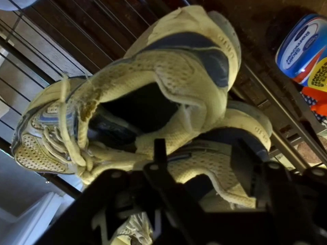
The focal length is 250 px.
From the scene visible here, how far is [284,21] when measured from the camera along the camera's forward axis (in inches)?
19.54

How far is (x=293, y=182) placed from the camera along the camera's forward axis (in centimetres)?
10.7

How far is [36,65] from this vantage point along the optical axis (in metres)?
0.469

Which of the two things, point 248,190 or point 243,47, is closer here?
point 248,190

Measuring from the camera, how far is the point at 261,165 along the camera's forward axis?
13.0cm

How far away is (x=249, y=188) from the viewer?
5.56 inches

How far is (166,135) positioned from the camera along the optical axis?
0.602 feet

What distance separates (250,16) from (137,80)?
42.7 centimetres

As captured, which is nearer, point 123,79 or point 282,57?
point 123,79

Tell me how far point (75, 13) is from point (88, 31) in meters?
0.045

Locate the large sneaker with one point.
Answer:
(173, 61)

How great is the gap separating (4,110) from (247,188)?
1740 millimetres

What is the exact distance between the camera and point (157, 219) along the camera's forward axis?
0.106m

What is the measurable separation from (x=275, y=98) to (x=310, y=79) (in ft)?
0.194

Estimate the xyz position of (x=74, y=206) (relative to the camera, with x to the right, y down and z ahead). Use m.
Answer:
(-0.034, 0.032, 0.093)

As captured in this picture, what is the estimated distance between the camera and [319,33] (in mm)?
413

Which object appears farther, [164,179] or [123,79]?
[123,79]

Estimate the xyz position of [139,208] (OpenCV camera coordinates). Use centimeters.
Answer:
(-1.2, 4.2, 12.0)
